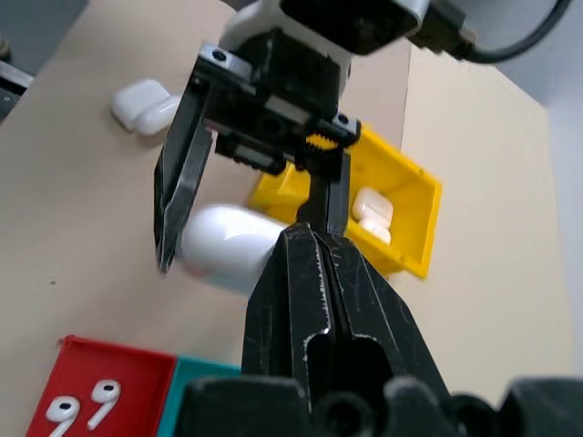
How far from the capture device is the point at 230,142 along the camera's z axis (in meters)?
0.160

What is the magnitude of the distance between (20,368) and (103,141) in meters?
0.180

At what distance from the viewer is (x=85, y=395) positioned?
249 millimetres

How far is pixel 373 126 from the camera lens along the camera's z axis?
482mm

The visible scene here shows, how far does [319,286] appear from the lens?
0.217ft

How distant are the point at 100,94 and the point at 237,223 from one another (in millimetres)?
279

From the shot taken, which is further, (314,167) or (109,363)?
(109,363)

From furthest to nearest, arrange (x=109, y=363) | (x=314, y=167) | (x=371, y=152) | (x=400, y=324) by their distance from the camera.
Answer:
(x=371, y=152) → (x=109, y=363) → (x=314, y=167) → (x=400, y=324)

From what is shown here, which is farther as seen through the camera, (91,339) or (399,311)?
(91,339)

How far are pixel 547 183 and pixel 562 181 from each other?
0.170 feet

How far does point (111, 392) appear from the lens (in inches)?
9.93

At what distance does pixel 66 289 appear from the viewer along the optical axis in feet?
0.873

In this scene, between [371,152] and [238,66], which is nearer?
[238,66]

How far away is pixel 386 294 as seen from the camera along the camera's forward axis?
0.219 feet

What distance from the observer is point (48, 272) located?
26.3cm

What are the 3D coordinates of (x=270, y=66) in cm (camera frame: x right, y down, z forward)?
(-0.6, -5.6, 13.2)

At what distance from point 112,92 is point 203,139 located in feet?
0.767

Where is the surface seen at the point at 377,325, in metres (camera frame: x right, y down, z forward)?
(0.016, 0.018, 0.061)

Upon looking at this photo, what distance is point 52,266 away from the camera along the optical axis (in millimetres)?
265

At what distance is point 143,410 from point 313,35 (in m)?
0.271

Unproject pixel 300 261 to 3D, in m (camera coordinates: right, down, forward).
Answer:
(0.003, 0.009, 0.071)

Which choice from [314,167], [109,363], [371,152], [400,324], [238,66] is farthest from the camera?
[371,152]
